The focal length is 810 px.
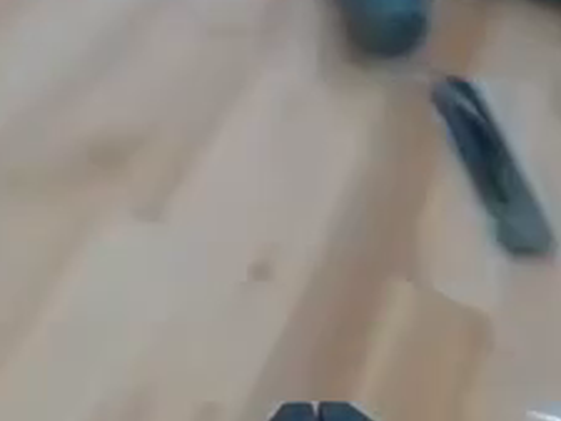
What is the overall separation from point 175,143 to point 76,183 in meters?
0.056

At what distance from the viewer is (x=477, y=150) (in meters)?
0.439

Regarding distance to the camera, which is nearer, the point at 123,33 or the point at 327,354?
the point at 327,354

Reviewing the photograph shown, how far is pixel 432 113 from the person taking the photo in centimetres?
45.6

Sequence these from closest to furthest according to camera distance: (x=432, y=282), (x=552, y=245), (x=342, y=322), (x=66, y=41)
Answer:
(x=342, y=322)
(x=432, y=282)
(x=552, y=245)
(x=66, y=41)

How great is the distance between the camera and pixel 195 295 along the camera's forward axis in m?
0.340

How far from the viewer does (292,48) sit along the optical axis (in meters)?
0.471

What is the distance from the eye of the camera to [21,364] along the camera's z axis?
0.989 ft

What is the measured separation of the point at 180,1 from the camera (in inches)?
18.88

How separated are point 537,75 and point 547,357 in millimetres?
208

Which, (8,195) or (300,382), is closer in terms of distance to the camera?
(300,382)

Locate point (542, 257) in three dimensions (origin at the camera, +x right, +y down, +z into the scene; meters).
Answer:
(0.127, 0.024, 0.397)

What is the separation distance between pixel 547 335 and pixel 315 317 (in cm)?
10.7

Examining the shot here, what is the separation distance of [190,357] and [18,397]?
0.068 meters

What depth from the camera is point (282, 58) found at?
46.3 cm

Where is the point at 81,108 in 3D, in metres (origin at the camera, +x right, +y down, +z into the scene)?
(-0.099, -0.050, 0.403)

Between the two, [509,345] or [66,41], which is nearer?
[509,345]

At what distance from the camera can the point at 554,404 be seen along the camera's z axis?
33.8 centimetres

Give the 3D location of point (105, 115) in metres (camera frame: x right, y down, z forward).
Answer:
(-0.087, -0.046, 0.404)

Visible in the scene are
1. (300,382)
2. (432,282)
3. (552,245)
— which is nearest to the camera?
(300,382)

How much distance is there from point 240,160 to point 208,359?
0.383 ft

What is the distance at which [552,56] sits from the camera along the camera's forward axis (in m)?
0.517
